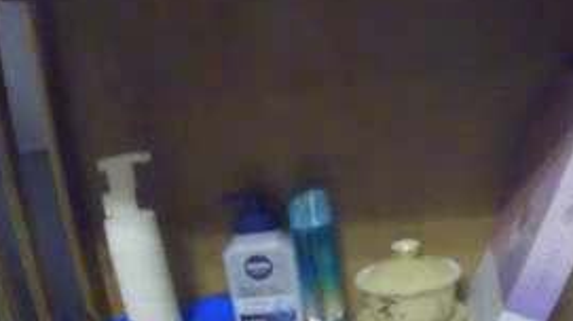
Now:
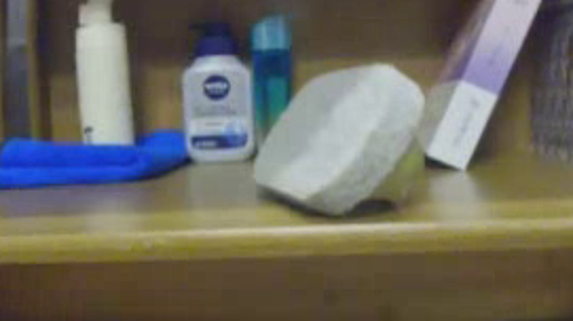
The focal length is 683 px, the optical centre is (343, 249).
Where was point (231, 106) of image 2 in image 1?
[276, 285]
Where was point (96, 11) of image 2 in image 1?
[121, 200]
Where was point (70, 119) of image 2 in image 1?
[118, 299]
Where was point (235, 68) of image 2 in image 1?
[277, 247]
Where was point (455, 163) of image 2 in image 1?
out of view
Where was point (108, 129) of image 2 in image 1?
out of view
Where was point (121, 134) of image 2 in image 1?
out of view
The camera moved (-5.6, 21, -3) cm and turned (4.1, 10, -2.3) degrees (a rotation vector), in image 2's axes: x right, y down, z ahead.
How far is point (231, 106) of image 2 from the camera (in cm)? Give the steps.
In image 1: (276, 285)
Lens distortion: too large to triangulate
Depth by eye: about 57.8 cm
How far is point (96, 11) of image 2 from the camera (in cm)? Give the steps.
In image 1: (121, 200)
Lens distortion: too large to triangulate
Depth by eye: about 51.4 cm
